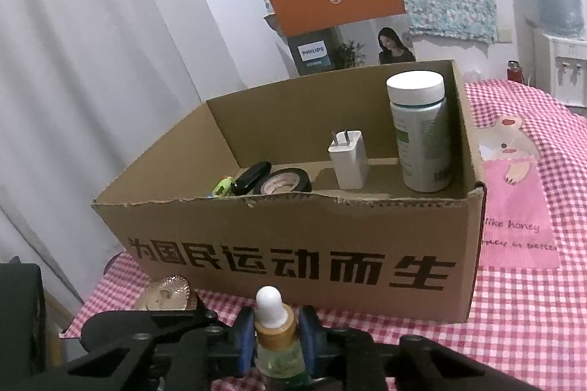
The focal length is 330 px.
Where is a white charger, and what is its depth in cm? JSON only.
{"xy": [347, 152], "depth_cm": 32.2}
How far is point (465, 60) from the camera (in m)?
1.368
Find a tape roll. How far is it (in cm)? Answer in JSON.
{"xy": [286, 180], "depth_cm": 39.1}
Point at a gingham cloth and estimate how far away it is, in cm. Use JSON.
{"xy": [552, 328], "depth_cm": 15.9}
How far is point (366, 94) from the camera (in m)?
0.327
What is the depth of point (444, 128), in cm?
25.8
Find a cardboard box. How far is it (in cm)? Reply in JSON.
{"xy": [386, 248], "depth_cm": 17.2}
